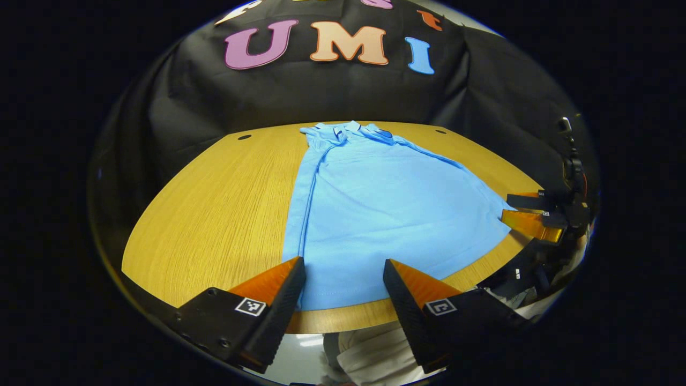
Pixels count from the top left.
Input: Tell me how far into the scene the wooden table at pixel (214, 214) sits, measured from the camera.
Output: 0.202m
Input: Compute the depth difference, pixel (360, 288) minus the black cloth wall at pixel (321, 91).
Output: -0.440m
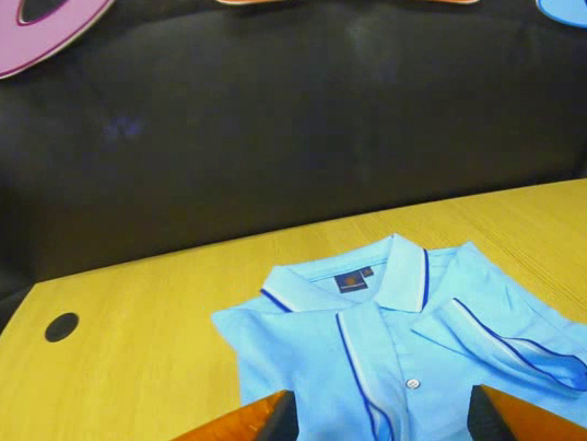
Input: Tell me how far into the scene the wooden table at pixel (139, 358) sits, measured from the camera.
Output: 0.273m
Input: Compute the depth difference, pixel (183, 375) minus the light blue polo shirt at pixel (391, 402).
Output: 0.060m
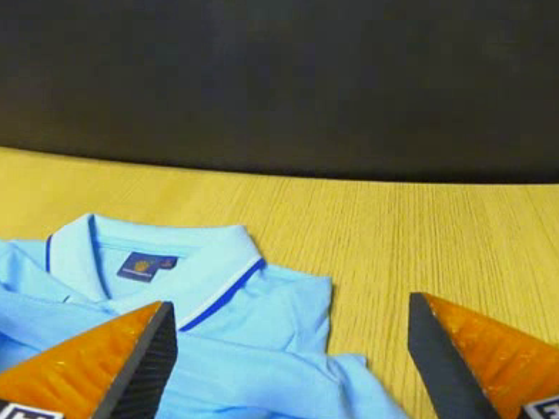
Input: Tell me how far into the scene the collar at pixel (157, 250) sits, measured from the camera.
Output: 0.352m
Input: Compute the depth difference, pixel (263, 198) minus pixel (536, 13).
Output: 0.125m
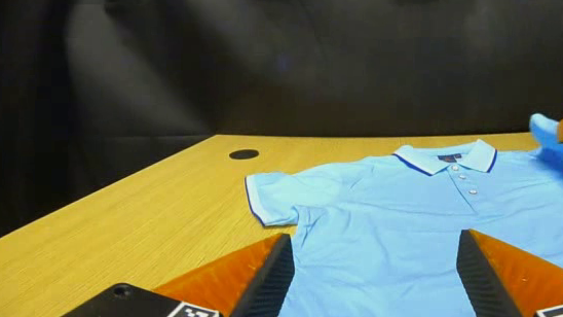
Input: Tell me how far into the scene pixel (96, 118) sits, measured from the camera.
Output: 0.775m
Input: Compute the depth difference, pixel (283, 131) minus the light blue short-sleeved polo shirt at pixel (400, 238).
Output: 0.416m
